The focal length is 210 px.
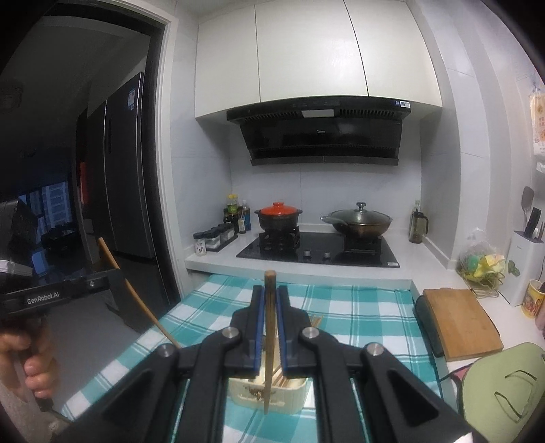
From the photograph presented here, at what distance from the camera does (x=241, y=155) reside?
1350 millimetres

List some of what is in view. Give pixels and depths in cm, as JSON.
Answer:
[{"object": "cream rectangular plastic utensil holder", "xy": [291, 399], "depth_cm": 29.0}, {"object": "teal checked tablecloth", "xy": [357, 306], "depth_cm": 65.2}]

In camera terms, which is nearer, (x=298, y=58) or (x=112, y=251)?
(x=298, y=58)

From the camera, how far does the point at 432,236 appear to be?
0.87 metres

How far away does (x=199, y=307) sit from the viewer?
2.321 feet

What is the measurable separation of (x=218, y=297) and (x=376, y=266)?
66.0 cm

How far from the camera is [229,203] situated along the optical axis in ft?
4.51

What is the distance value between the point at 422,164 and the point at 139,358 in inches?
63.37

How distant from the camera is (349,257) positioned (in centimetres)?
90.5

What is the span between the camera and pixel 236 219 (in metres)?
1.34

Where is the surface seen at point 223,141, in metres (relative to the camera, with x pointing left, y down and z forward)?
(0.299, -0.623, 1.270)

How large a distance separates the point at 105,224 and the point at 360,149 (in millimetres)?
1701

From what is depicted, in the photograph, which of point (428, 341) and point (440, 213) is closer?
point (428, 341)

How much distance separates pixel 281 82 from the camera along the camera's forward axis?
0.78 meters

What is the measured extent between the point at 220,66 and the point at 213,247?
996mm

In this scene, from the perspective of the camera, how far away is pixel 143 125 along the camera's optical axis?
76.0 centimetres

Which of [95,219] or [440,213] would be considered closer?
[440,213]

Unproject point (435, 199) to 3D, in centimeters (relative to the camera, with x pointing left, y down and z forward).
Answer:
(-87.6, -19.2, 82.9)
